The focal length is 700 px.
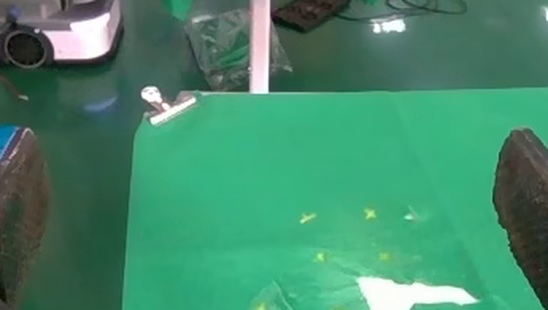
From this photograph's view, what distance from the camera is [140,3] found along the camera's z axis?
2.67m

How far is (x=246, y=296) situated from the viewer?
63.2 cm

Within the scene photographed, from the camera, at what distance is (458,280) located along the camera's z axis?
650mm

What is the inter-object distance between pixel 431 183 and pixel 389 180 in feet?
0.14

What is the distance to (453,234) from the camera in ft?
2.28

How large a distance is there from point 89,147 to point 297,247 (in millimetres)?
1393

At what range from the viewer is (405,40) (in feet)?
7.71

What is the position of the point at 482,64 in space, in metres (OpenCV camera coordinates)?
(0.656, -0.290, 2.237)

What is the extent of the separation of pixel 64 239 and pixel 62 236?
1.6 centimetres

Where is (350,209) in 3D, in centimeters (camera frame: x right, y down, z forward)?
(7.6, 5.4, 72.5)

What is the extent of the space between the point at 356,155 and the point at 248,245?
0.19 meters

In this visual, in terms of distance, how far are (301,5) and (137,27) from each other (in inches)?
23.94

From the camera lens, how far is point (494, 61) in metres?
2.25

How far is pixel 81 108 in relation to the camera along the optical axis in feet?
6.90

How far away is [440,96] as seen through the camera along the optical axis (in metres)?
0.90

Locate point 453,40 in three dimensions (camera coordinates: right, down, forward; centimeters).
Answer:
(59.7, -38.7, 235.3)

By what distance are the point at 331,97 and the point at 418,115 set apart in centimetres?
11.0

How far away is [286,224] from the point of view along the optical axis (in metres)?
0.70
